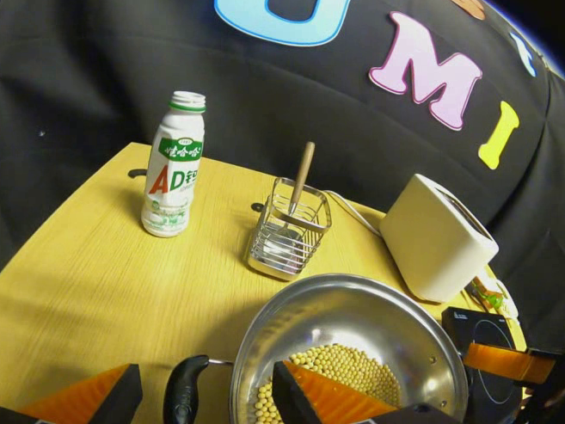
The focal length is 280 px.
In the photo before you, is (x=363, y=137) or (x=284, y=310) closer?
(x=284, y=310)

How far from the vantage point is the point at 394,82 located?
60.4 centimetres

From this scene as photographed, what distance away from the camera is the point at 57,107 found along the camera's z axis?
0.426m

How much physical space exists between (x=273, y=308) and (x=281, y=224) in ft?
0.435

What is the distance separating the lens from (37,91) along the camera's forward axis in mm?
373

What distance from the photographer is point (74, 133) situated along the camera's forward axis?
1.606 ft

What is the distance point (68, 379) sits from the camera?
126mm

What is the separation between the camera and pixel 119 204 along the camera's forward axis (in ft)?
1.112

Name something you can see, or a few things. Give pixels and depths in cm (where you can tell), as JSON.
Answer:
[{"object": "bottle", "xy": [173, 165], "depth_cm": 26.8}, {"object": "cooktop", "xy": [491, 333]}, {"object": "toaster", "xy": [434, 238], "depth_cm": 42.4}, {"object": "wire rack", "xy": [287, 230]}]

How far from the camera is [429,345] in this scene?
0.258 meters

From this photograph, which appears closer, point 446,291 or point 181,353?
point 181,353

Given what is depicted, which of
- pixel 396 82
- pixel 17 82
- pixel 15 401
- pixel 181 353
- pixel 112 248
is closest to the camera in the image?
pixel 15 401

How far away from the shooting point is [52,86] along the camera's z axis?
1.276 feet

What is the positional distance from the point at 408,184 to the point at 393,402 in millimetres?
450

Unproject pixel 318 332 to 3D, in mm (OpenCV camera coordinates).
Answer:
(45, 141, 271)

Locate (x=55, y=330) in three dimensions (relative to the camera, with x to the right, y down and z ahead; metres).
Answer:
(-0.186, 0.111, 0.155)

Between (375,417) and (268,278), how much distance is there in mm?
271

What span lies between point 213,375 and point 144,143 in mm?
555
